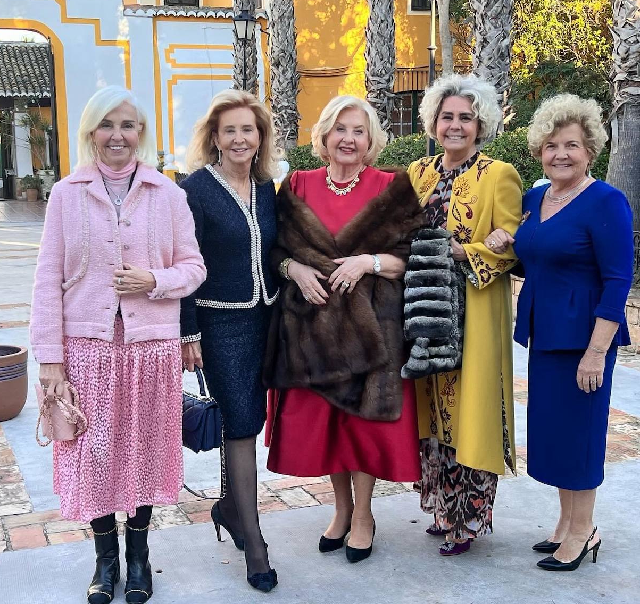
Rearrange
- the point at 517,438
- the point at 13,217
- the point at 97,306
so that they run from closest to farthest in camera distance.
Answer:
the point at 97,306 → the point at 517,438 → the point at 13,217

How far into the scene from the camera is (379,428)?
3304mm

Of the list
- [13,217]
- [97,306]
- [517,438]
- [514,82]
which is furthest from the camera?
[13,217]

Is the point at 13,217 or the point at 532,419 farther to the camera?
the point at 13,217

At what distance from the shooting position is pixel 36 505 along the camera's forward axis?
4038mm

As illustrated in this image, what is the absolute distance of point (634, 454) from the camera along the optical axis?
4.67m

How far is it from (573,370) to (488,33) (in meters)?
7.79

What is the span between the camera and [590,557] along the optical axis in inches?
135

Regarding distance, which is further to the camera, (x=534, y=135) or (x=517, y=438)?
(x=517, y=438)

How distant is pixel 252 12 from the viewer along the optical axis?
18095mm

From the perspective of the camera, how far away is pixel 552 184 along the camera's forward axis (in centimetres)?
326

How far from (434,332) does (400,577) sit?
3.15 ft

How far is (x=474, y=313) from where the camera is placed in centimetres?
329

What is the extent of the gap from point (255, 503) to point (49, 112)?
3054 cm

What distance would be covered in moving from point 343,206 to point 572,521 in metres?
1.53

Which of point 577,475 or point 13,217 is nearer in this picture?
point 577,475

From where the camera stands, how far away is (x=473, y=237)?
330 cm

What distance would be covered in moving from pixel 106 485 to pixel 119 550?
1.47 feet

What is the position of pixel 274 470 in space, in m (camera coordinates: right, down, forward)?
(-0.18, 0.68, 3.44)

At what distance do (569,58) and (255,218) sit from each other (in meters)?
14.8

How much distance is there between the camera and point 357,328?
322cm

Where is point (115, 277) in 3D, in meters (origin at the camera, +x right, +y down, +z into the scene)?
(-0.69, -0.08, 2.88)

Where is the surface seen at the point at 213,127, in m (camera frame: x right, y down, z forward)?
(-0.41, -0.67, 3.26)
